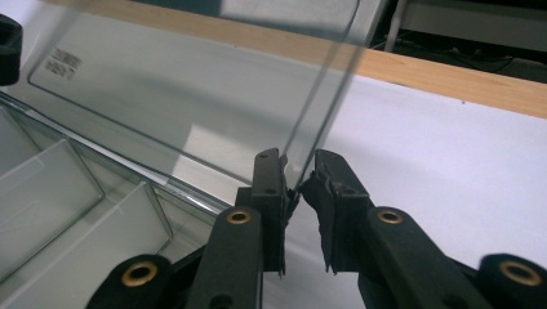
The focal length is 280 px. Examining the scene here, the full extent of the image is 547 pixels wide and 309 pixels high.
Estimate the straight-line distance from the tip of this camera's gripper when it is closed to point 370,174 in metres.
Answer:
0.066

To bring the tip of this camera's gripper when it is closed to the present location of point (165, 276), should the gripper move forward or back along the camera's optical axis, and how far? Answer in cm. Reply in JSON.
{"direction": "back", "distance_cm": 5.8}

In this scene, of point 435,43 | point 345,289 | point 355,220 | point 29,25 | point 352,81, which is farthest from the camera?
point 435,43

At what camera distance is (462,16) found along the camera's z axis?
1.232m

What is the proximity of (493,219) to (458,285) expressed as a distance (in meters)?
0.121

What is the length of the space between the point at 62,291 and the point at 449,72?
0.330 metres

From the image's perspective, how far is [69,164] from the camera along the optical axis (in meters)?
0.133

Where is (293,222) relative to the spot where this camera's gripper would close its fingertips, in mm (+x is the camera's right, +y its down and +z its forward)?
(1, 26, 23)

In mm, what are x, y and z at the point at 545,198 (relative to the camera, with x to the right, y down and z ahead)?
(143, 24, 147)

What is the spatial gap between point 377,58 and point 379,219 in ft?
0.892

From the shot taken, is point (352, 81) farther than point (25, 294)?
Yes

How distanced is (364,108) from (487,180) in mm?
85

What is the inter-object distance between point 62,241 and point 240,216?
0.118m

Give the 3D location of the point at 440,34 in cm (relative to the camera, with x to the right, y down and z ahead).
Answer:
(79.2, -57.0, 131.6)

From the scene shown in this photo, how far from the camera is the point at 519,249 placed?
128 millimetres

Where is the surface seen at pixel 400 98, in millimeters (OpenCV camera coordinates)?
(96, -42, 211)

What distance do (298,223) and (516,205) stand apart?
115mm

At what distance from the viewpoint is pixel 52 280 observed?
0.291ft

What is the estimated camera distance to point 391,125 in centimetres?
18.9

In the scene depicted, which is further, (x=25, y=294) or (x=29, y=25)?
(x=29, y=25)

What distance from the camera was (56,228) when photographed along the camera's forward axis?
13.5 cm

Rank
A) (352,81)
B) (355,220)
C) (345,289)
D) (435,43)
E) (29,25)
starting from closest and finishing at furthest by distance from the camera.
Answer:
(355,220) < (345,289) < (352,81) < (29,25) < (435,43)

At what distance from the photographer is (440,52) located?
1651mm

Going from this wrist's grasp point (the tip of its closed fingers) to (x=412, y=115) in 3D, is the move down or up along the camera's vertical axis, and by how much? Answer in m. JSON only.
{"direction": "up", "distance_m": 0.034}

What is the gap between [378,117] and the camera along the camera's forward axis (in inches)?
7.66

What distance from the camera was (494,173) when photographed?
0.159m

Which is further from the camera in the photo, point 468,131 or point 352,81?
point 352,81
